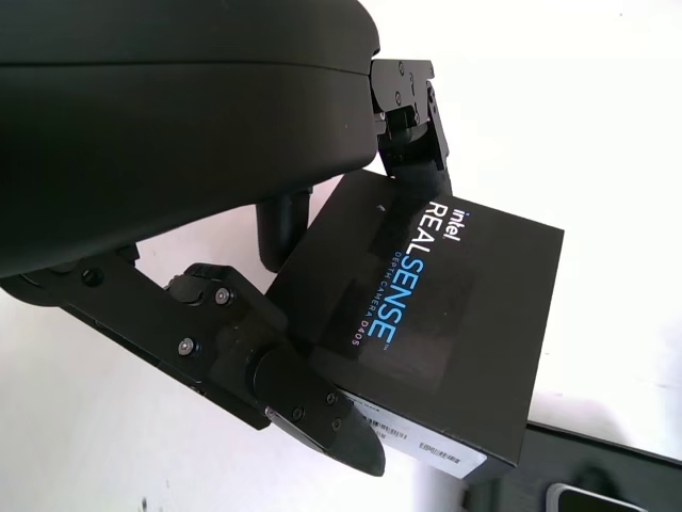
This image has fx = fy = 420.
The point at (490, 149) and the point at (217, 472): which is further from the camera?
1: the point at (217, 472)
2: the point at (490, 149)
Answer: 2
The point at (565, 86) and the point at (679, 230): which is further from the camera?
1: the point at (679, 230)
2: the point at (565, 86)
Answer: 2
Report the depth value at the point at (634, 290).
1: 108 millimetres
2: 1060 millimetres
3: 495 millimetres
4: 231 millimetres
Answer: 4
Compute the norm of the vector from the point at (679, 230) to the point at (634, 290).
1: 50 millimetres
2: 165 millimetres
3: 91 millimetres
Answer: 1
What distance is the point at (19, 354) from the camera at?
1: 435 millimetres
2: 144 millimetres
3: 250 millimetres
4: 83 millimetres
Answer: 3
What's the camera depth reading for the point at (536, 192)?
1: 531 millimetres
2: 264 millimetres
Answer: 2
